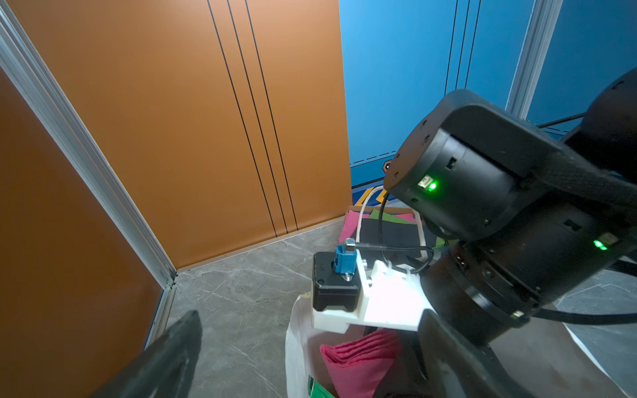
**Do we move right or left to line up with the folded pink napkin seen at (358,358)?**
Pretty sure it's right.

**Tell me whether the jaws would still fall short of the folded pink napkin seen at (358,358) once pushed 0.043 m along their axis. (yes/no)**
yes

